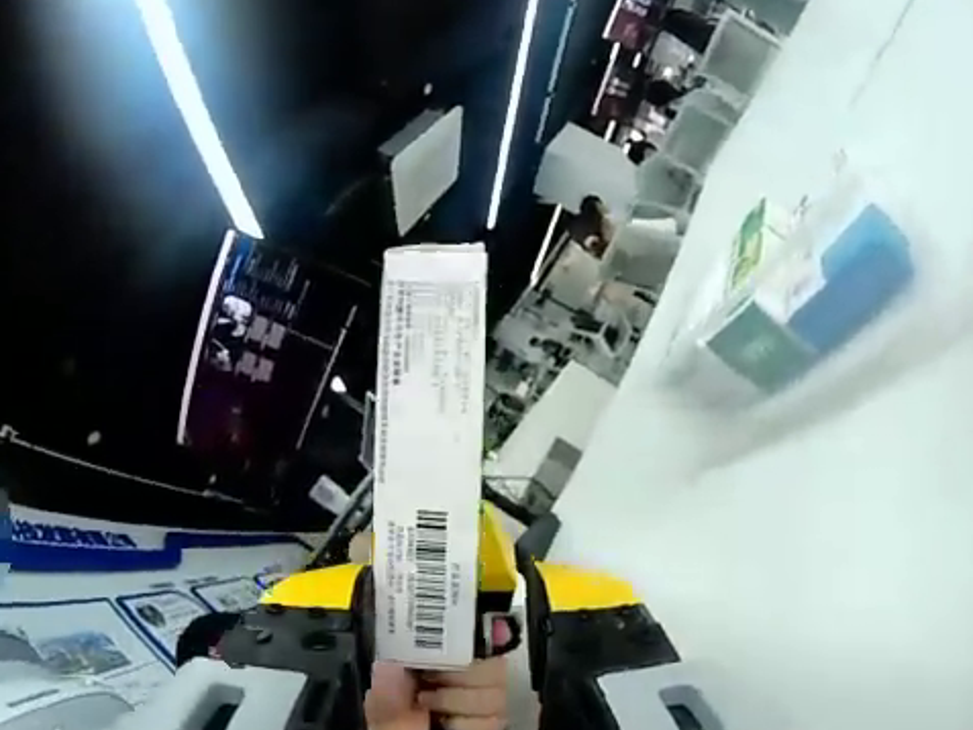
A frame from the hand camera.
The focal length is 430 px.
Width across the white medicine box, please. Answer in cm.
=> Around 2.6 centimeters across.
what is distance of the white medicine box to the camera
Answer in cm.
=> Around 10.5 centimeters.
